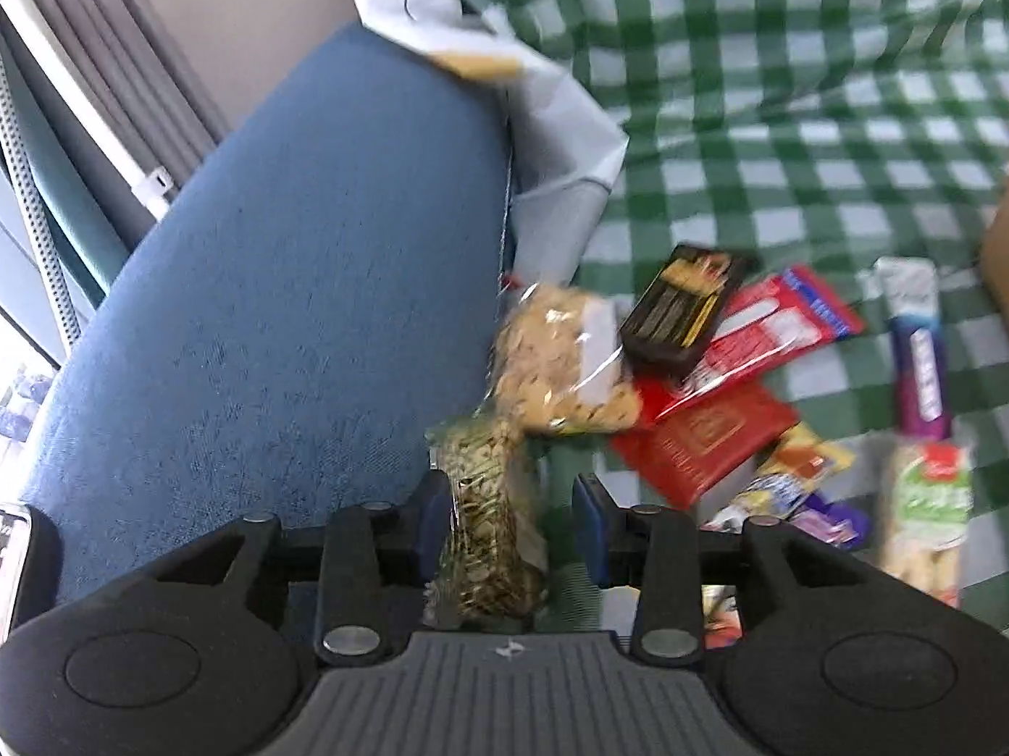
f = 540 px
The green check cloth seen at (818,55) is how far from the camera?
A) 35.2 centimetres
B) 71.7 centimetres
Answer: A
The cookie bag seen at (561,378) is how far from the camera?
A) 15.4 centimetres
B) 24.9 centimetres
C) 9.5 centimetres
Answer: B
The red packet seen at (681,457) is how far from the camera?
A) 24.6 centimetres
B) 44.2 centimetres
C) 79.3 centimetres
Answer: A
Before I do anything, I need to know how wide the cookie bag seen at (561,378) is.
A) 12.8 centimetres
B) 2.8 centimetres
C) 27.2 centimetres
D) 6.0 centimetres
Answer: D
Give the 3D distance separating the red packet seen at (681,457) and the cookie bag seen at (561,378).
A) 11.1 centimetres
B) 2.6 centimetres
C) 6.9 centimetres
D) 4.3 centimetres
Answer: C
